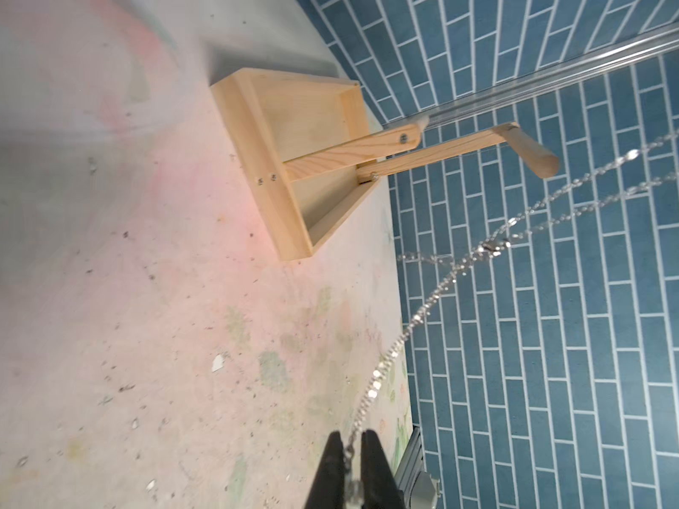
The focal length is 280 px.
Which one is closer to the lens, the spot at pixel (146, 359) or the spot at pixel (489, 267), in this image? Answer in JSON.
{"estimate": "spot at pixel (146, 359)"}
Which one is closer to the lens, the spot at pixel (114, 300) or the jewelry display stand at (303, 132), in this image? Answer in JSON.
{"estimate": "spot at pixel (114, 300)"}
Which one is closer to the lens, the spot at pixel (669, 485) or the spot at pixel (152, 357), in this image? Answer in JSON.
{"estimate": "spot at pixel (152, 357)"}
